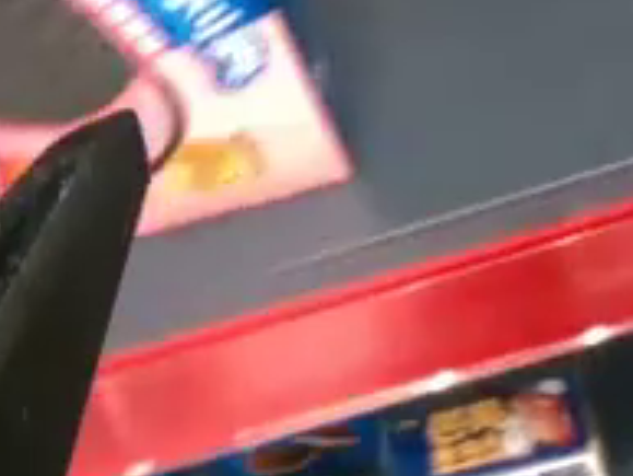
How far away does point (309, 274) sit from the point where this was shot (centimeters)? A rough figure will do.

31

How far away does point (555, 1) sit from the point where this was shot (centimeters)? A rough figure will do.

34

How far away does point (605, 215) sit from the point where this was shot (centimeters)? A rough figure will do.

29

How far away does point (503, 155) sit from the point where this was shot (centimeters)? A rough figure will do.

31

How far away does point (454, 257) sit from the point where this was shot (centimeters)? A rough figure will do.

30

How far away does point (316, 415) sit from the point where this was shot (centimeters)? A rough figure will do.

33

